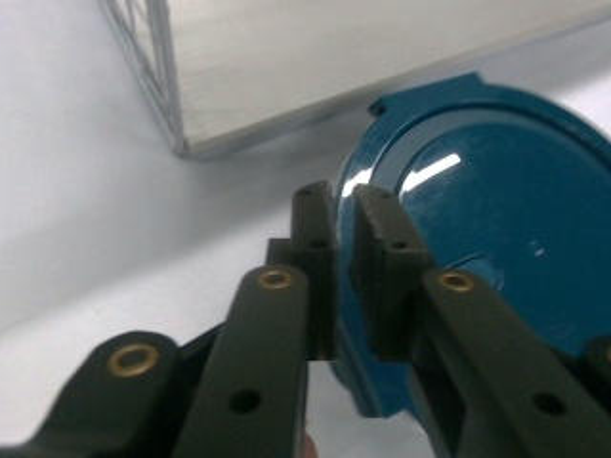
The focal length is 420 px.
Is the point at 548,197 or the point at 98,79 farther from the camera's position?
the point at 98,79

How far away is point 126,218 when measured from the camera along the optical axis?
18.9 centimetres

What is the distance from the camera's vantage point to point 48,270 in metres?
0.174

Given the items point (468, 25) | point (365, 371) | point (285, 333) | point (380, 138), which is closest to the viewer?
point (285, 333)

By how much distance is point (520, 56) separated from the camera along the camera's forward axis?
0.916ft

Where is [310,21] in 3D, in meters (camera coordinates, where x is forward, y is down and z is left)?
(0.235, -0.118, -0.003)

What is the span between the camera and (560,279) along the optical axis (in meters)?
0.146

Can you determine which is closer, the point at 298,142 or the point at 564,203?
the point at 564,203

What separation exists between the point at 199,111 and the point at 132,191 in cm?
5.0

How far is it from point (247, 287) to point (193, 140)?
0.449ft

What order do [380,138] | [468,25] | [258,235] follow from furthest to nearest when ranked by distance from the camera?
[468,25] > [258,235] > [380,138]

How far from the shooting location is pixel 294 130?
8.82 inches

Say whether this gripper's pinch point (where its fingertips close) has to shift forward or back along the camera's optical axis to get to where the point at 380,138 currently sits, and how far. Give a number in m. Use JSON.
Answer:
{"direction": "forward", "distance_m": 0.044}

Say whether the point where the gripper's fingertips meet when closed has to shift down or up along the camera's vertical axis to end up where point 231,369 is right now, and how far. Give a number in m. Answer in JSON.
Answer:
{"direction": "down", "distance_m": 0.024}

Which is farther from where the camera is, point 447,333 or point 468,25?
point 468,25

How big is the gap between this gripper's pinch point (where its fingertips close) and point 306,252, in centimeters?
2.8

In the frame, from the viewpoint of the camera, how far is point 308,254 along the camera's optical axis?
8.2cm

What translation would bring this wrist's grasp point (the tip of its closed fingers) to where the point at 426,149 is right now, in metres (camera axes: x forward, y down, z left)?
(0.046, -0.025, -0.038)

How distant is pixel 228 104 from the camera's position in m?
0.206

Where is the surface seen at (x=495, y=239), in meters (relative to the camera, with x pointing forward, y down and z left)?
(0.146, 0.004, -0.068)

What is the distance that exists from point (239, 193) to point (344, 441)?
0.122m

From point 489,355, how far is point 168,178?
17.4 cm

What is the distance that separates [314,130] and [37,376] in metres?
0.168

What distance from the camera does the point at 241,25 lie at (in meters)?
0.224

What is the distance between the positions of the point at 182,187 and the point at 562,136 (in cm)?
16.9

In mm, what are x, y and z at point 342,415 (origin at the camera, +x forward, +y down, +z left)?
(179, 81, -16)

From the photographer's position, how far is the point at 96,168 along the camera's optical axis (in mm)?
194
